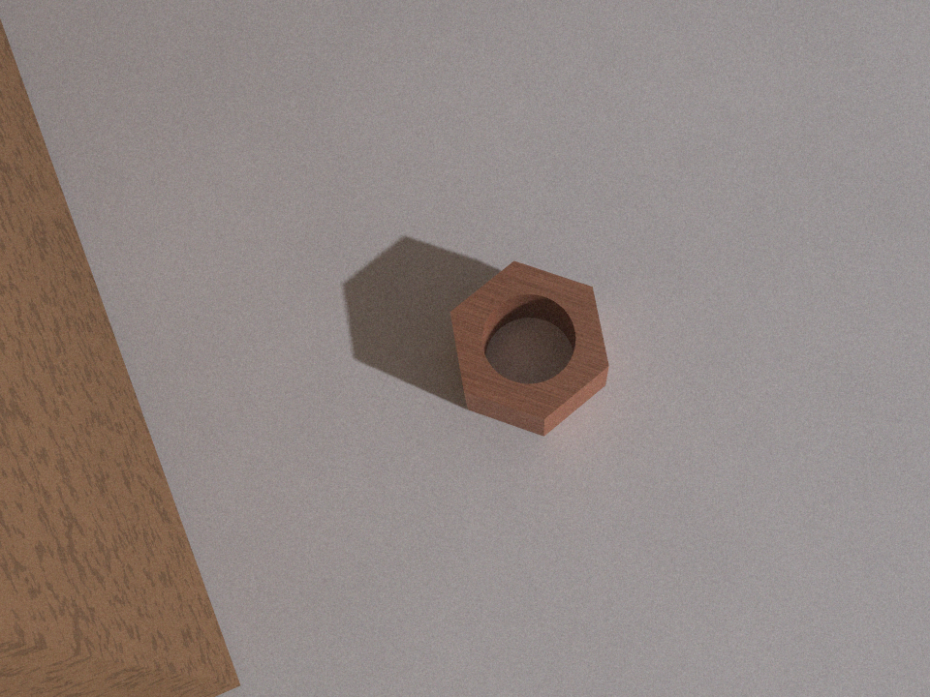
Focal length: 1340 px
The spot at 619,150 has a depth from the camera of 0.325 meters.
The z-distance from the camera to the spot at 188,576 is 0.287 meters.
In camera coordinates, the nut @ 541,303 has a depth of 0.303 meters.
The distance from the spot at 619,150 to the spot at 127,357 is 0.127 meters.
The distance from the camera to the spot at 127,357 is 0.317 meters.
